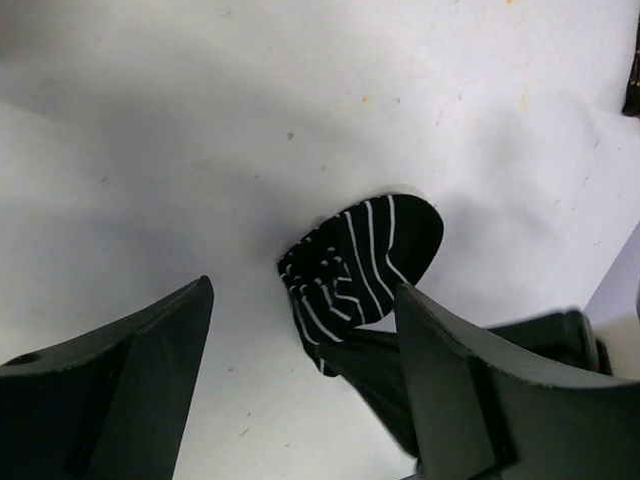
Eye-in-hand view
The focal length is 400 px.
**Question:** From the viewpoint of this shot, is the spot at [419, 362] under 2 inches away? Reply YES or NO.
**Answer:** NO

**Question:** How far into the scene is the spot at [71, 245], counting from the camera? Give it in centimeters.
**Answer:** 14.0 centimeters

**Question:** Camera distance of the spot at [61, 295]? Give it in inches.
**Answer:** 5.7 inches

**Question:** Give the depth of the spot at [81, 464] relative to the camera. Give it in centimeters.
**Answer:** 7.2 centimeters

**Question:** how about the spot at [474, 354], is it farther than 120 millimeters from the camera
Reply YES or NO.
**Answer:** NO

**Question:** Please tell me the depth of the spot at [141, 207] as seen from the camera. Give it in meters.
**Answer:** 0.149 meters

